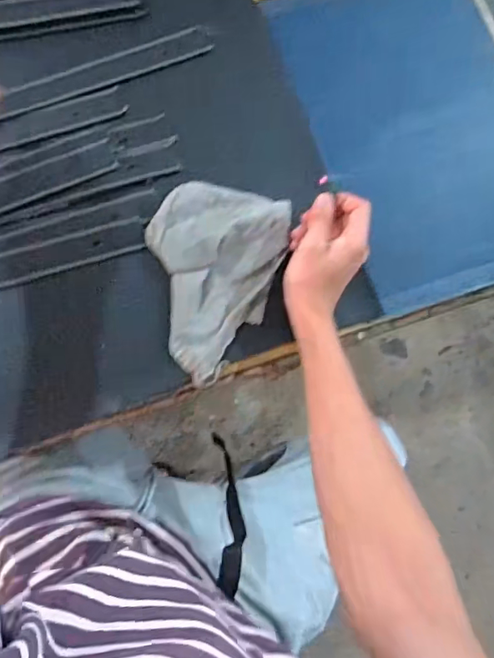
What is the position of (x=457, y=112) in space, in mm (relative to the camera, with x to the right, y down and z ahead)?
(246, -257, 626)

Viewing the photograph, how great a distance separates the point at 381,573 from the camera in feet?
1.18

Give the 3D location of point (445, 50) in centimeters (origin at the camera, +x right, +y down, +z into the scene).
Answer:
(23.4, -33.4, 63.1)

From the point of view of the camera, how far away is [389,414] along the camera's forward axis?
1390 mm

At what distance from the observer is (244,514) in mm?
607

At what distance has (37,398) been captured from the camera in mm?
489

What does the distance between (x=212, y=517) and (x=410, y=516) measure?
0.29 m

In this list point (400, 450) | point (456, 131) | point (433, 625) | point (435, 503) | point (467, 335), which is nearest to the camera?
point (433, 625)

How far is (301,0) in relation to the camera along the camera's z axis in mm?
629

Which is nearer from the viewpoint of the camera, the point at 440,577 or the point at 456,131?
the point at 440,577

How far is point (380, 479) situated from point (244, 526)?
0.25 metres

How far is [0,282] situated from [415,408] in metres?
1.15

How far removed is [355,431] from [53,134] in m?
0.42

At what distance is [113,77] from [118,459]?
438 mm

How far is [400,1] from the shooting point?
2.125ft

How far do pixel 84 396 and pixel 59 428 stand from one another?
3.8 cm

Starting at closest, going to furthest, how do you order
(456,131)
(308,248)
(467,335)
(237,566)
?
(308,248) → (237,566) → (456,131) → (467,335)

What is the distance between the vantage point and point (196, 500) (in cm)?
61.6

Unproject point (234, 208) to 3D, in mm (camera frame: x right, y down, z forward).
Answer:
(-16, -126, 537)

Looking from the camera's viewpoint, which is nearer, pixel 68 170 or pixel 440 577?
pixel 440 577

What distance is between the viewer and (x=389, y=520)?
37.5 cm

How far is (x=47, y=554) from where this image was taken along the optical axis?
44.2 centimetres

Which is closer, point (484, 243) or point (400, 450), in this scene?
point (484, 243)
